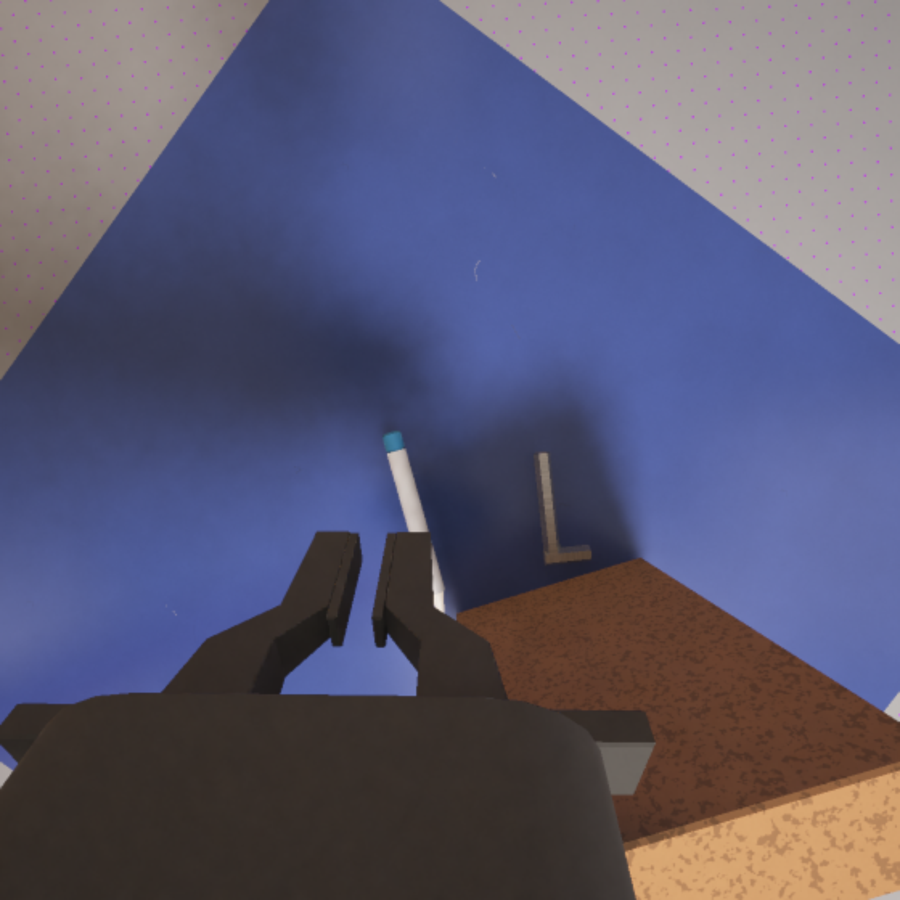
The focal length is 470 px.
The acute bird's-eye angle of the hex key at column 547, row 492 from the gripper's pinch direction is 83 degrees.
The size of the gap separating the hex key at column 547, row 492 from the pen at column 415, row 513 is 4.8 centimetres.
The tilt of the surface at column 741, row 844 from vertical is 90 degrees.
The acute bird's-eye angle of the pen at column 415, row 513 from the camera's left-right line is 74 degrees.
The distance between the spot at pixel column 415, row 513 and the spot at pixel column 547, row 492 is 6.1 centimetres.
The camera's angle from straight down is 1 degree.
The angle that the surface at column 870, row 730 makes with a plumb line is 0 degrees.
